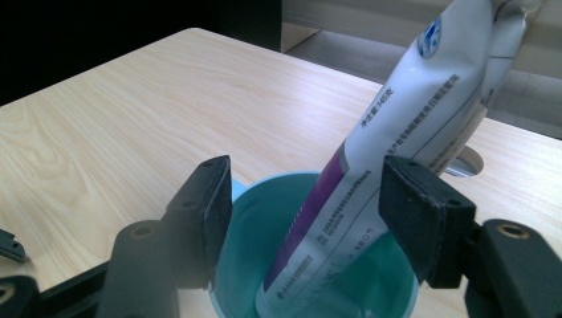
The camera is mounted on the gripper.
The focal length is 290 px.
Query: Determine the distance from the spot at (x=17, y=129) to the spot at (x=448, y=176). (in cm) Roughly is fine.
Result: roughly 54 centimetres
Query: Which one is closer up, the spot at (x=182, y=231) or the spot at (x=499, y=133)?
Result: the spot at (x=182, y=231)
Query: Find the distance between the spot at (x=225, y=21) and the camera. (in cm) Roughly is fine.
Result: roughly 123 centimetres
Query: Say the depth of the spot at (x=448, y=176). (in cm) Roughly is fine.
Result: roughly 27 centimetres
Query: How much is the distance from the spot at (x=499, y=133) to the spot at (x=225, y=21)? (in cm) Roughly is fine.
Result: roughly 118 centimetres
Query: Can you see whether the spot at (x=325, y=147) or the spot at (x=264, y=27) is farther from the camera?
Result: the spot at (x=264, y=27)
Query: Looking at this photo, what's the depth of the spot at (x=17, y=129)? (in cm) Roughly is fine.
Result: roughly 39 centimetres
